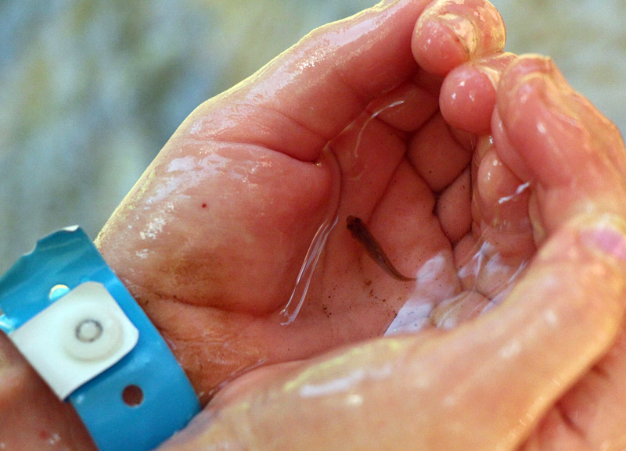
The physical width of the white plastic clasp comes out to 1.8 centimeters.
The white plastic clasp appears at a camera distance of 17.8 centimeters.
